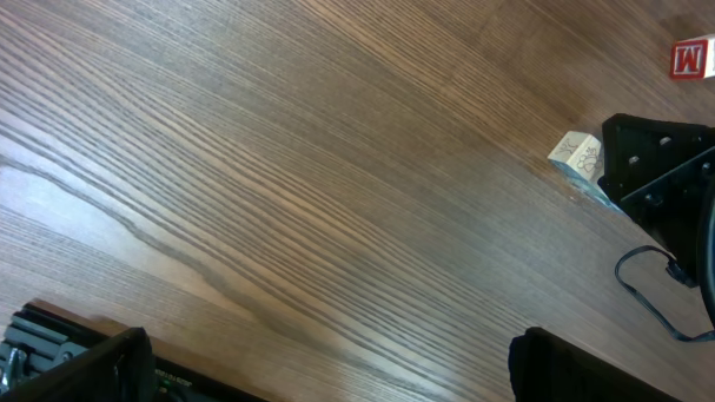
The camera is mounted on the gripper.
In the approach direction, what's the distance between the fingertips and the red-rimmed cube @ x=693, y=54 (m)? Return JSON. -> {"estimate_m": 0.270}
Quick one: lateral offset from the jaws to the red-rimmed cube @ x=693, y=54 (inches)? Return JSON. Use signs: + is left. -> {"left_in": -11.6}
